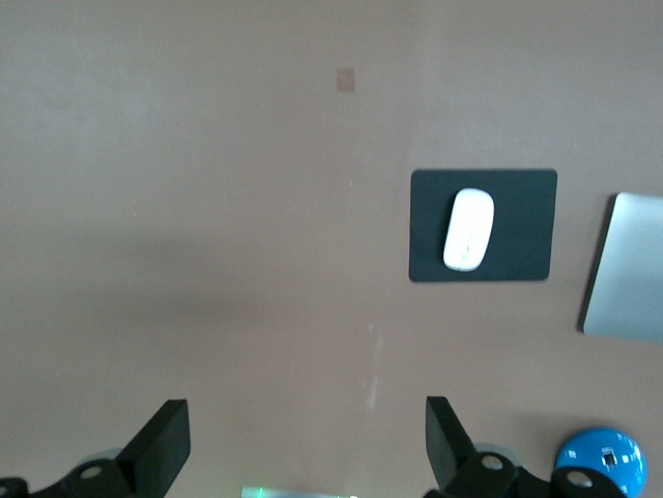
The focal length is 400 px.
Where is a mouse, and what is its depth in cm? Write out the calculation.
Position in the image: (468, 229)
Edges: (460, 271), (478, 189)
Size in pixels = sqrt((478 - 460)**2 + (271 - 189)**2) = 84 px
Physical size ~ 11.7 cm
Depth = focal length * physical size / size in pixels = 400 * 11.7 / 84 = 55.7 cm
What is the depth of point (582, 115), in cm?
54.7
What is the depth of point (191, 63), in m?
0.532
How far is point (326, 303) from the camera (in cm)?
59.5
